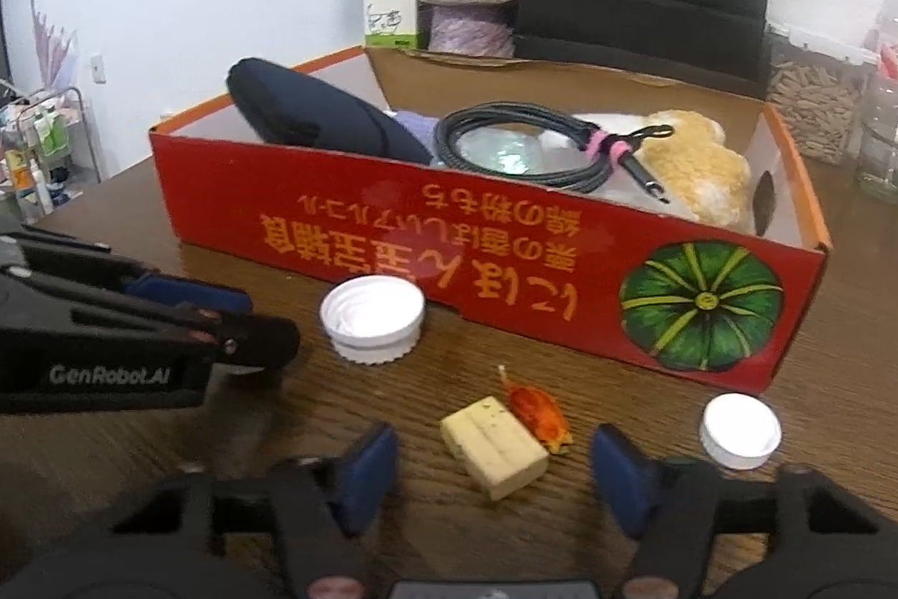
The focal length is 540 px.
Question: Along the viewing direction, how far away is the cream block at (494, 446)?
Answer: 16.4 centimeters

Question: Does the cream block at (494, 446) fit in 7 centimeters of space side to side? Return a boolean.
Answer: true

